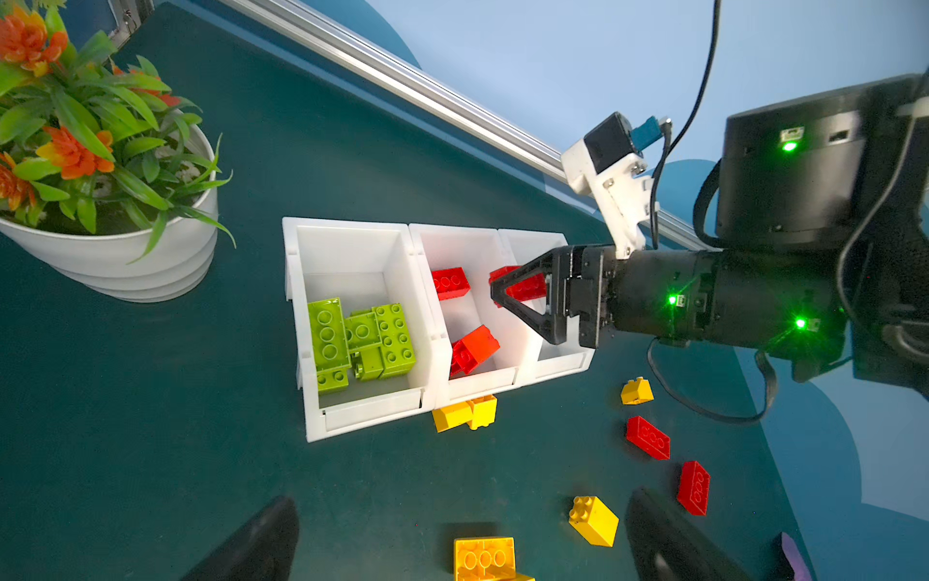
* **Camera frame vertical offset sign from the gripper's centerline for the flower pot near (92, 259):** Up
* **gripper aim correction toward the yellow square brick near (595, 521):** Right 156 mm and down 263 mm
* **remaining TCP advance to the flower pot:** 140 mm
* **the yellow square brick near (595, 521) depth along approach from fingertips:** 166 mm
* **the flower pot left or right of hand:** Left
